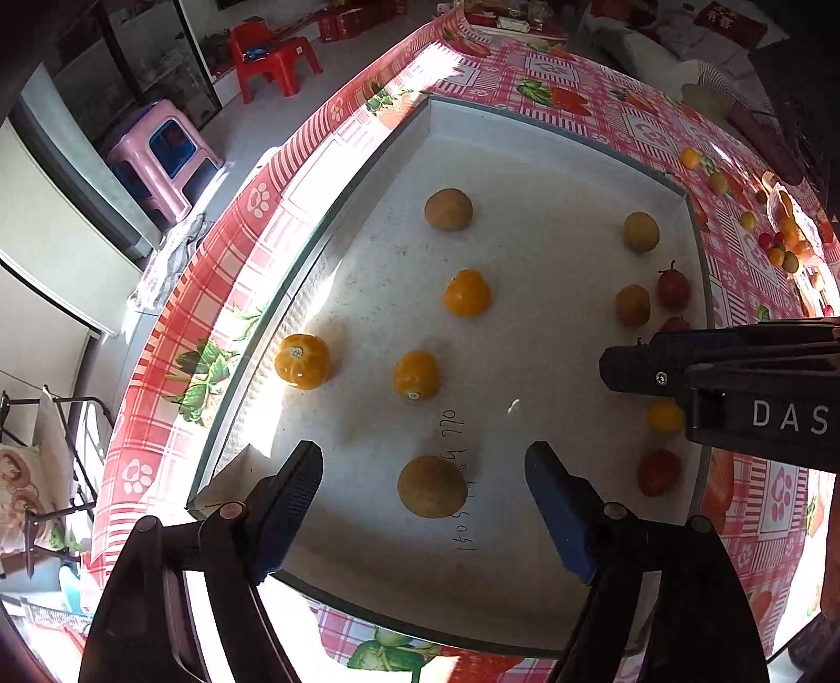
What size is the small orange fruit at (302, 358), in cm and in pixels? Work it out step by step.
Physical size ≈ 2.3 cm
Edge pixels: (297, 388), (308, 334)
Apparent size = √((308 − 297)² + (388 − 334)²) = 55 px
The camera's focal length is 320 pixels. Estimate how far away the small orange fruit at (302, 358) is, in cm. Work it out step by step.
Depth = focal length × physical size ÷ apparent size = 320 × 2.3 ÷ 55 = 13.4 cm
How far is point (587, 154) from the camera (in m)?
0.17
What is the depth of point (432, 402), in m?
0.14
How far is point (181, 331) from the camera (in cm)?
11.5
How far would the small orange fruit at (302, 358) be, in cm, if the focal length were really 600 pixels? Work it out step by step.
Depth = focal length × physical size ÷ apparent size = 600 × 2.3 ÷ 55 = 25.1 cm
